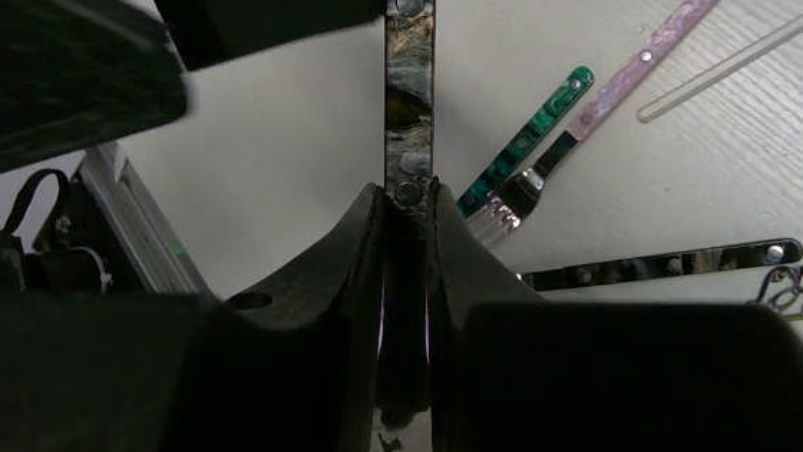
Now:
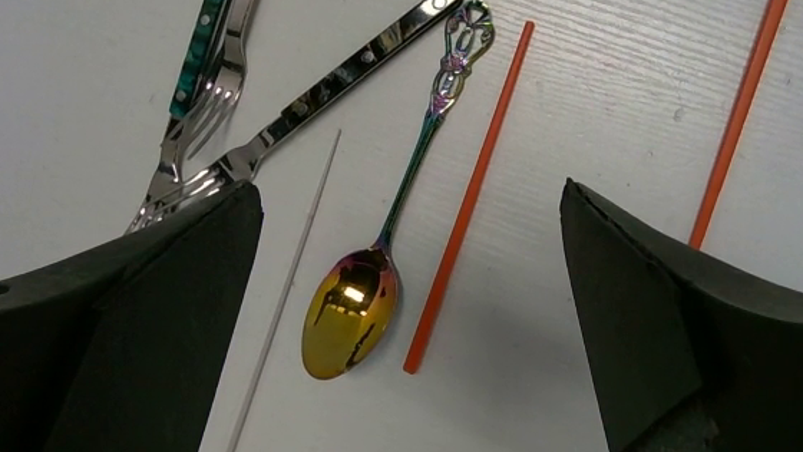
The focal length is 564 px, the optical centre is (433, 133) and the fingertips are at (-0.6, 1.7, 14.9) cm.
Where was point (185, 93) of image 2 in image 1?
[474, 200]
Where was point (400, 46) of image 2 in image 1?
[713, 272]
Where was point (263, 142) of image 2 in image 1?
[525, 280]
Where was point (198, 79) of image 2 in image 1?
[490, 192]
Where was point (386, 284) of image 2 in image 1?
out of view
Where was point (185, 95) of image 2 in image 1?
[474, 201]
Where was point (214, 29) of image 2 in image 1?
[526, 156]
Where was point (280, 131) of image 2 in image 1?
[552, 283]
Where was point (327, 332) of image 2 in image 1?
out of view
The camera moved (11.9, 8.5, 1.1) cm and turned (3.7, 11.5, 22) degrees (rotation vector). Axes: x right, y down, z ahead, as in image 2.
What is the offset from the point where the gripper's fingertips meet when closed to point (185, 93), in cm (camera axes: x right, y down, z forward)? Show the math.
Match in image 1: (474, 200)
Lens distortion: small
Without the rotation = (474, 200) rotated by (-3.7, -11.5, -22) degrees = (392, 238)
Disparity in x = 392 - 185 = 207 px
Pixels from centre = 392 - 433 = -41 px
Depth = (focal length * move right - pixels from centre * move ahead) / disparity = (564 * 11.9 - (-41) * 1.1) / 207 = (6711.6 - (-45.1)) / 207 = 6756.7 / 207 = 32.6 cm
Right of the camera = (x - centre x) * depth / focal length = (185 - 433) * 32.6 / 564 = -14.3 cm
Down from the camera = (y - centre y) * depth / focal length = (93 - 133) * 32.6 / 564 = -2.3 cm
Offset = (right, down, depth) - fingertips = (-14.3, -2.3, 32.6) - (-0.6, 1.7, 14.9) = (-13.7, -4.0, 17.7) cm
Between the fingers? no
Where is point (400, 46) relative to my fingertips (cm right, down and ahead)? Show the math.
Match in image 1: (713, 272)
Lens distortion: small
Without the rotation = (713, 272) rotated by (-3.7, -11.5, -22) degrees = (623, 210)
Disparity in x = 623 - 400 = 223 px
Pixels from centre = 623 - 433 = 190 px
Depth = (focal length * move right - pixels from centre * move ahead) / disparity = (564 * 11.9 - 190 * 1.1) / 223 = (6711.6 - 209) / 223 = 6502.6 / 223 = 29.2 cm
Right of the camera = (x - centre x) * depth / focal length = (400 - 433) * 29.2 / 564 = -1.7 cm
Down from the camera = (y - centre y) * depth / focal length = (46 - 133) * 29.2 / 564 = -4.5 cm
Offset = (right, down, depth) - fingertips = (-1.7, -4.5, 29.2) - (-0.6, 1.7, 14.9) = (-1.1, -6.2, 14.3) cm
Between the fingers? no
